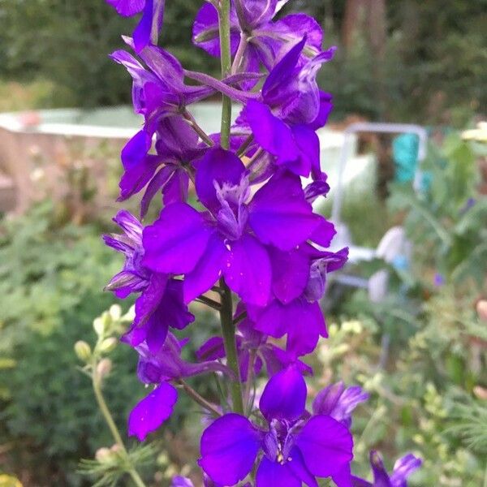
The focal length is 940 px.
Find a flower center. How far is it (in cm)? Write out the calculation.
Position in the image: (233, 208)
Endpoints: (230, 239), (243, 175)
Span in the image = √((243 − 230)² + (239 − 175)²) = 65 px
Actual span ≈ 1.3 cm
Distance = focal length × actual span / span in the image = 940 × 1.3 / 65 = 18.8 cm
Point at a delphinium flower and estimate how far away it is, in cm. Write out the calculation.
Position in the image: (230, 229)
Endpoints: (144, 263), (304, 200)
Span in the image = √((304 − 144)² + (263 − 200)²) = 172 px
Actual span ≈ 3.4 cm
Distance = focal length × actual span / span in the image = 940 × 3.4 / 172 = 18.6 cm
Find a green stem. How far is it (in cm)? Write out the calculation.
Position in the image: (231, 346)
Endpoints: (221, 277), (239, 412)
Span in the image = √((239 − 221)² + (412 − 277)²) = 136 px
Actual span ≈ 3.0 cm
Distance = focal length × actual span / span in the image = 940 × 3.0 / 136 = 20.7 cm
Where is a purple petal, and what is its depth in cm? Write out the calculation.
Position in the image: (282, 213)
Endpoints: (275, 174), (289, 249)
Span in the image = √((289 − 275)² + (249 − 174)²) = 76 px
Actual span ≈ 1.5 cm
Distance = focal length × actual span / span in the image = 940 × 1.5 / 76 = 18.6 cm
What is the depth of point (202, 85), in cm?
19.6
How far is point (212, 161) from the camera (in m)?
0.186
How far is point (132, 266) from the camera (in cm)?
19.6
